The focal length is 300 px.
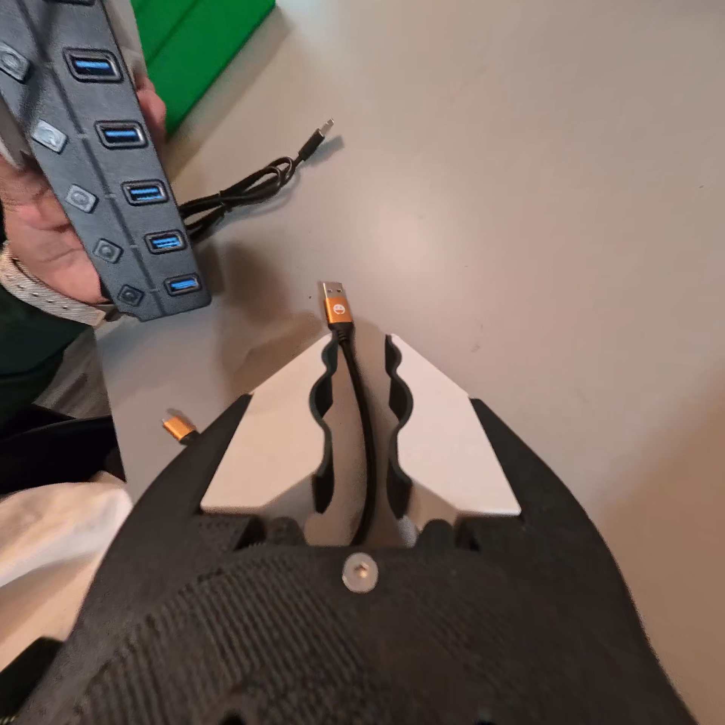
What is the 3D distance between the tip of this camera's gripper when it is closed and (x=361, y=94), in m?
0.22

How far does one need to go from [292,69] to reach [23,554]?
17.97 inches

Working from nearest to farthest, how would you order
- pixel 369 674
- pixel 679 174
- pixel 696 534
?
pixel 369 674 < pixel 696 534 < pixel 679 174

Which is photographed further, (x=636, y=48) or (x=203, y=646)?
(x=636, y=48)

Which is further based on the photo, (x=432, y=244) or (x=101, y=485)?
(x=101, y=485)

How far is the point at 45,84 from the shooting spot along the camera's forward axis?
4.59 inches

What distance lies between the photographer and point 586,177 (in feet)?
0.50

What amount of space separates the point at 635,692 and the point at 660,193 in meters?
0.18

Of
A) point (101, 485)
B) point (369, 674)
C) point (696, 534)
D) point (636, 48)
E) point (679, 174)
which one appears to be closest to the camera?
point (369, 674)

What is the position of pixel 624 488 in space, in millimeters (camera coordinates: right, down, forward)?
(99, 47, 114)

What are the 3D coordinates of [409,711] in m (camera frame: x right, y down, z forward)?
(0.006, 0.043, 0.037)

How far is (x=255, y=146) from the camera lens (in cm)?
28.3

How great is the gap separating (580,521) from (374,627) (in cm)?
4.6

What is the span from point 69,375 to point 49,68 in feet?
6.73

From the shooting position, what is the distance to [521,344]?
0.14m

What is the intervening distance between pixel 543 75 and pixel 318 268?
175mm

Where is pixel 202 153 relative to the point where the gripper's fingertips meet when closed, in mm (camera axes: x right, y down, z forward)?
(-168, -205, 167)

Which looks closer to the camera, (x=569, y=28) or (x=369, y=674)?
(x=369, y=674)

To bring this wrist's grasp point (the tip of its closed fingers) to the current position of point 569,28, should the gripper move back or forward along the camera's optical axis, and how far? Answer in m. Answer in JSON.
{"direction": "forward", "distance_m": 0.028}

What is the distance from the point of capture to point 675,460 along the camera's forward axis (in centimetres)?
11.1

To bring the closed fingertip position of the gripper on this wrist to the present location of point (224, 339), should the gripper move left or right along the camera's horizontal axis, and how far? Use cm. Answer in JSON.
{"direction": "left", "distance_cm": 10.2}

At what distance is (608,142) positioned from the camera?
0.15m

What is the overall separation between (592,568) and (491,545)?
1.7 cm

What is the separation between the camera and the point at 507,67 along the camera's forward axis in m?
0.19

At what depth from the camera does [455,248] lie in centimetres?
17.1

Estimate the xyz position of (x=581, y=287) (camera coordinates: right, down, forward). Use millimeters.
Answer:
(100, -34, 140)

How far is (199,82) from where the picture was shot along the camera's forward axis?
0.35 metres
